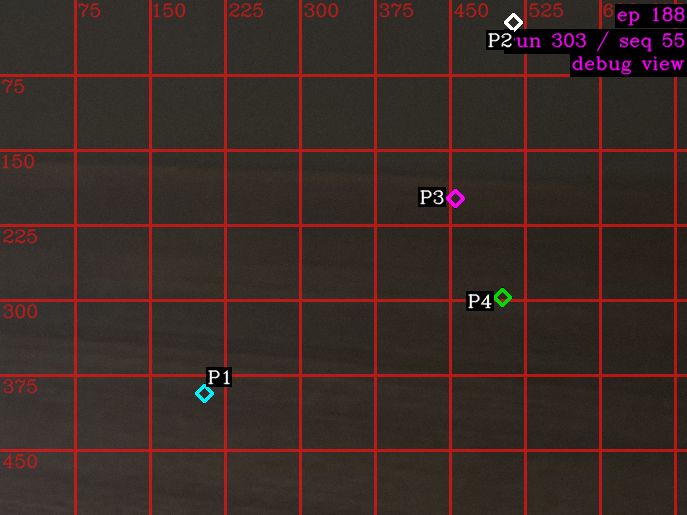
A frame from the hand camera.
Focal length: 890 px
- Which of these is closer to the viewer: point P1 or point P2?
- point P1
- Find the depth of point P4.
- roughly 49.4 cm
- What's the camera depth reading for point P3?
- roughly 61.1 cm
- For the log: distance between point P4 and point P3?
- roughly 13.3 cm
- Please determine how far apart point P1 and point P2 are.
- roughly 32.4 cm
